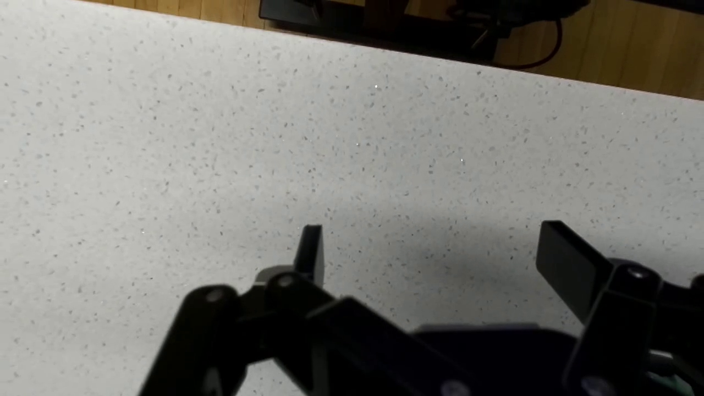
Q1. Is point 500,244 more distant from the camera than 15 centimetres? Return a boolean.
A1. true

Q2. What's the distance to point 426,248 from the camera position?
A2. 30.1 centimetres

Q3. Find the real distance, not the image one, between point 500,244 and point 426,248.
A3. 5.6 centimetres

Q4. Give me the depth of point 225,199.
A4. 29.4 centimetres

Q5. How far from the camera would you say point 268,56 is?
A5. 27.7 centimetres

